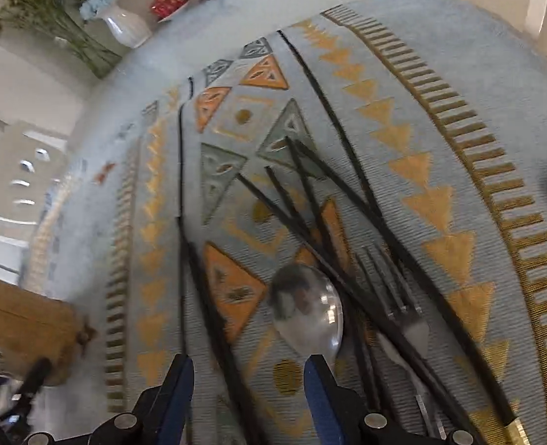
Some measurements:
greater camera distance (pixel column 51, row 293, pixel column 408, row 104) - pixel column 51, row 293
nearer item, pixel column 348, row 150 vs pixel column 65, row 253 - pixel column 348, row 150
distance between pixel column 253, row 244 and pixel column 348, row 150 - 8.3 cm
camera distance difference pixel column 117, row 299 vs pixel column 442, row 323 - 10.4 cm
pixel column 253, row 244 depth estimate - 18.2 cm
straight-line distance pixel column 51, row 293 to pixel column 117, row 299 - 15.1 cm
